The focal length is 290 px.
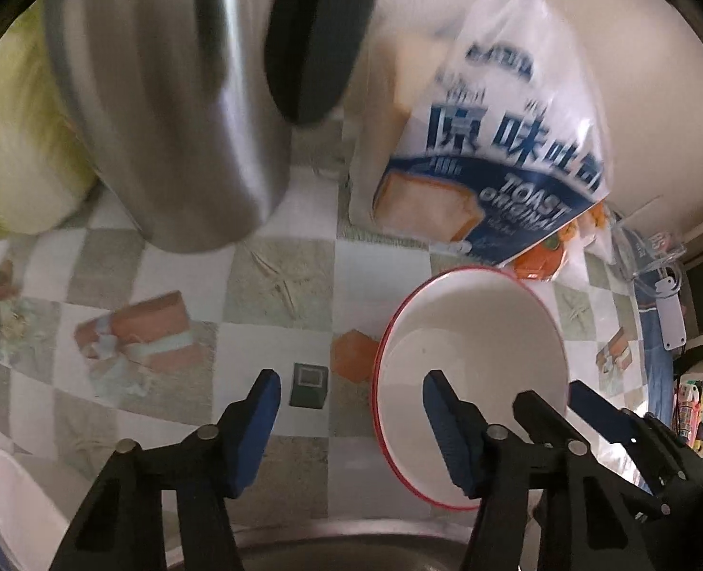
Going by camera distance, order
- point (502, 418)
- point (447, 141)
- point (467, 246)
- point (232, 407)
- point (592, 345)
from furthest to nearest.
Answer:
point (592, 345) → point (467, 246) → point (502, 418) → point (447, 141) → point (232, 407)

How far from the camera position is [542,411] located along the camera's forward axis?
0.336 ft

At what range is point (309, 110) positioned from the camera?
0.065 m

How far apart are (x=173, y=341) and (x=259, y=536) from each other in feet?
0.391

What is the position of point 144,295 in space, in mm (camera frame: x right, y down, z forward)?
(-132, 5, 153)

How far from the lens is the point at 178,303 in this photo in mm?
157

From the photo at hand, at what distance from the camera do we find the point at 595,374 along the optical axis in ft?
0.673

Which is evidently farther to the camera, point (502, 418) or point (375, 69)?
point (502, 418)

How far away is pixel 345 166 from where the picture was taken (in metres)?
0.218

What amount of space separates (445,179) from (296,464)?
17.0cm

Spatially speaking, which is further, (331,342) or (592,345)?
(592,345)

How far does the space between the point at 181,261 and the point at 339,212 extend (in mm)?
112

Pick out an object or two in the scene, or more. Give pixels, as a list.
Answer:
- pale green cabbage [12,164]

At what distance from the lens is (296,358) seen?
6.32 inches

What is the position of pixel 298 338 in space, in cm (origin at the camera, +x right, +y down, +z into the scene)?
(-3.0, 3.0, 16.5)

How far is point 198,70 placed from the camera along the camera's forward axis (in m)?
0.072

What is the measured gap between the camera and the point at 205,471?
5.7 centimetres

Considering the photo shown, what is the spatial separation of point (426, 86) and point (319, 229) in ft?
0.396
